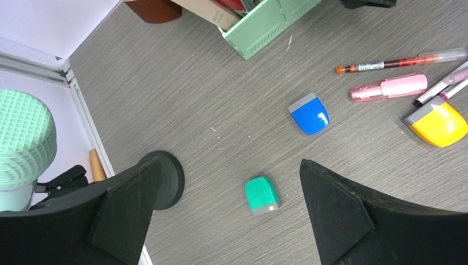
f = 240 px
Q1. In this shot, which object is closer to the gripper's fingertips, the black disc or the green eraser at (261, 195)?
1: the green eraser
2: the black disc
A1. 1

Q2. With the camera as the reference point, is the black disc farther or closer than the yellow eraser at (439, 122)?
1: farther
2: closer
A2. 1

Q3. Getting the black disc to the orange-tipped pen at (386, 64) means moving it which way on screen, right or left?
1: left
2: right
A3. 2

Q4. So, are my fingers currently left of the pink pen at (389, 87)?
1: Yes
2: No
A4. 1

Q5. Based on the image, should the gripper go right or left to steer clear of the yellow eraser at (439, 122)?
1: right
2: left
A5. 2

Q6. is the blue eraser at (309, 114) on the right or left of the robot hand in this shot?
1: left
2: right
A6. 2

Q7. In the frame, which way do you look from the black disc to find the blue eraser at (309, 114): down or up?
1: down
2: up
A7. 2

